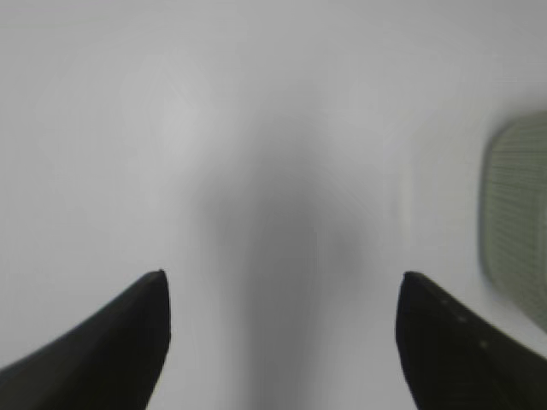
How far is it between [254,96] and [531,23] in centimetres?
18.9

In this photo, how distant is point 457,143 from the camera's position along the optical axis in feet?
0.952

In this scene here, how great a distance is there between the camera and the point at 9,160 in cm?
28.5

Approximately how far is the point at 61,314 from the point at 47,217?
7.0 cm

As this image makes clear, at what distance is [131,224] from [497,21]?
282 millimetres

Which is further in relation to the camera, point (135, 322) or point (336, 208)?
point (336, 208)

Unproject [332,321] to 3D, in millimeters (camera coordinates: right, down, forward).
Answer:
(41, 93, 306)

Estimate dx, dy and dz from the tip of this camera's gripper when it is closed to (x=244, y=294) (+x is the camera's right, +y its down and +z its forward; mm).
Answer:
(-25, 40, 181)

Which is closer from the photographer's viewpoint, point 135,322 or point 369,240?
point 135,322

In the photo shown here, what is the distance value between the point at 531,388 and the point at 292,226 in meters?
0.231

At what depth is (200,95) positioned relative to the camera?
283 millimetres

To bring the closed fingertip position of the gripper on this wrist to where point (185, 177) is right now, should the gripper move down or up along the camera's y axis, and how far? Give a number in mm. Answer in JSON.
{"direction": "up", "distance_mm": 44}

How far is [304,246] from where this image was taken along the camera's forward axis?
0.976ft

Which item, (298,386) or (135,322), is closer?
(135,322)

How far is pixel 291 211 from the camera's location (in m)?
0.294

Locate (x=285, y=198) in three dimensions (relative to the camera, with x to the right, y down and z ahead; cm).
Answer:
(0.6, 0.4, 29.3)

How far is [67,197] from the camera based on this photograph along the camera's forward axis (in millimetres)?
290

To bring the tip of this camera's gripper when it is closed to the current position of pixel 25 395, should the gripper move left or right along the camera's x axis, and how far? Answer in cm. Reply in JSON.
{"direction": "left", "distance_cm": 4.0}

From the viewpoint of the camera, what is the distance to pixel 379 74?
284 millimetres

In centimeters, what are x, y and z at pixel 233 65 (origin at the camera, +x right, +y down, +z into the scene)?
(-2.8, -8.6, 28.1)

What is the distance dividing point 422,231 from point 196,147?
0.555ft

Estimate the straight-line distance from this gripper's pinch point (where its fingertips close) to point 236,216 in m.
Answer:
0.177

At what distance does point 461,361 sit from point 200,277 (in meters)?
0.236

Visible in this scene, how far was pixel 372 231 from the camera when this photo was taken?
29.7 cm

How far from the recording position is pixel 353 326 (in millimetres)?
306
